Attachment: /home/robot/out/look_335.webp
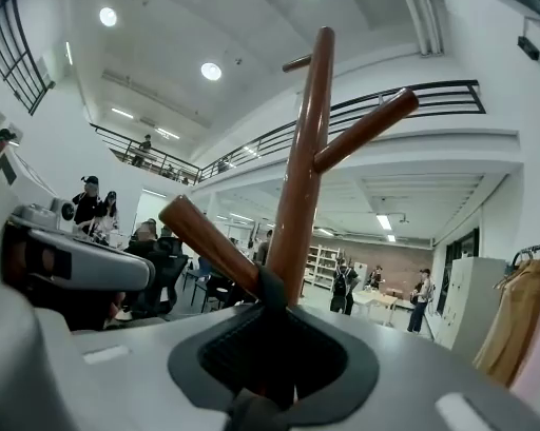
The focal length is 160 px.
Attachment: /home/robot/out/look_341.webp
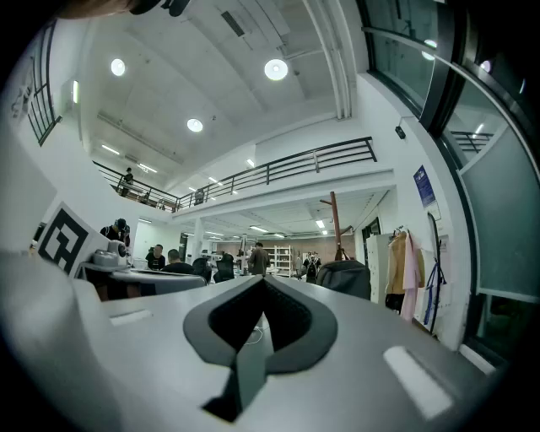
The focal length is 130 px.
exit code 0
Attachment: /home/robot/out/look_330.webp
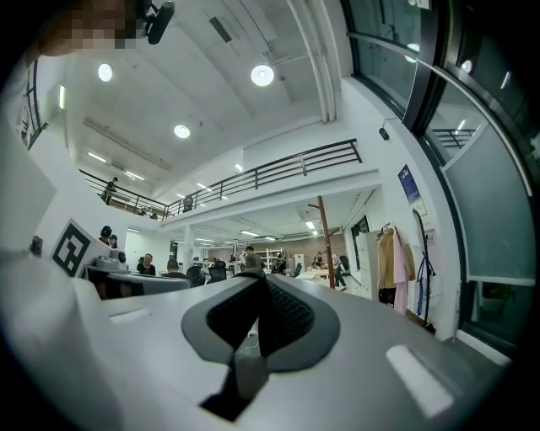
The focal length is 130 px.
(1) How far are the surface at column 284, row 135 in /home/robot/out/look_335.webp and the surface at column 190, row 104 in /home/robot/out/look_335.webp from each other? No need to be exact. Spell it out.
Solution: Four hundred seventy-four centimetres
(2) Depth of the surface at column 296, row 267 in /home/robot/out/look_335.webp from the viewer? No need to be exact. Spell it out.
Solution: Eleven centimetres
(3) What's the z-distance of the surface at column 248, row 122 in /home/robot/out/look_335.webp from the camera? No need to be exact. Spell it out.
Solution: Four hundred eighty-five centimetres
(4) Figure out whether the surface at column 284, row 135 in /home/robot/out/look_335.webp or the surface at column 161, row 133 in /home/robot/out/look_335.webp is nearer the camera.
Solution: The surface at column 284, row 135 in /home/robot/out/look_335.webp
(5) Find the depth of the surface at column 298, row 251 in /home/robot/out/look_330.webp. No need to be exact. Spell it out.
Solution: Six hundred ninety-four centimetres
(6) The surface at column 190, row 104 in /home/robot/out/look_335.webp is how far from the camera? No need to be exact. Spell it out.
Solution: Five hundred eighteen centimetres
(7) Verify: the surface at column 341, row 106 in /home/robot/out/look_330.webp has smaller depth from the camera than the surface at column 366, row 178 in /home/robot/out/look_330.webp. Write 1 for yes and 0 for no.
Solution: 0
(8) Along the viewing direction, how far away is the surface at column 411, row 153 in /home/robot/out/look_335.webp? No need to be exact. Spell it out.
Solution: One hundred seventeen centimetres
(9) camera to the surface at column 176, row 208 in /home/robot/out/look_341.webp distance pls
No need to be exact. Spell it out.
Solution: Five hundred sixty-three centimetres
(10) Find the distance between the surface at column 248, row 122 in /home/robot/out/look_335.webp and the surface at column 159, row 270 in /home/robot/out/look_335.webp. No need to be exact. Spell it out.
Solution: Four hundred ninety-seven centimetres
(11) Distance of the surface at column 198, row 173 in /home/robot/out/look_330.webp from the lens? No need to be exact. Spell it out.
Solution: Five hundred twenty-four centimetres
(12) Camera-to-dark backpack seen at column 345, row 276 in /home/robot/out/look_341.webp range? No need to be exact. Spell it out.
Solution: Fifty-eight centimetres
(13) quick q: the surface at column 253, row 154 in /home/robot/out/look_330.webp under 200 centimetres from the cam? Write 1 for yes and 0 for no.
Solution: 0
